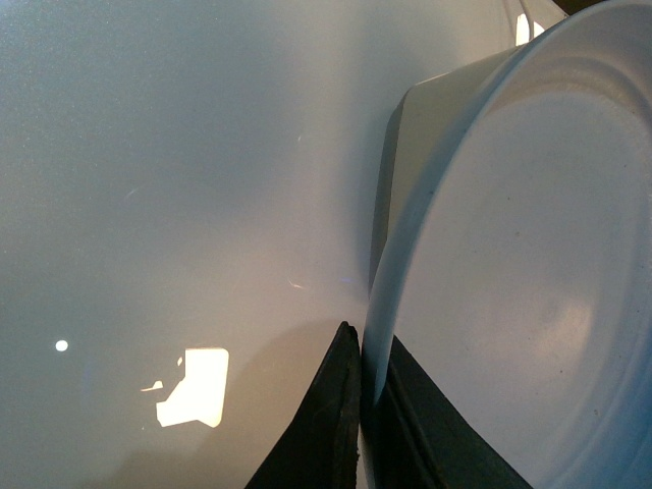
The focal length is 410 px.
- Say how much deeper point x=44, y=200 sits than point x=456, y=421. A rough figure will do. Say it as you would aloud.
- nineteen centimetres
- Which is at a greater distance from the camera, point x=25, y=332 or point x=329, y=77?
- point x=329, y=77
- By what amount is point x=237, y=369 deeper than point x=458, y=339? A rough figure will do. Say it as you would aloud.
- twenty-one centimetres
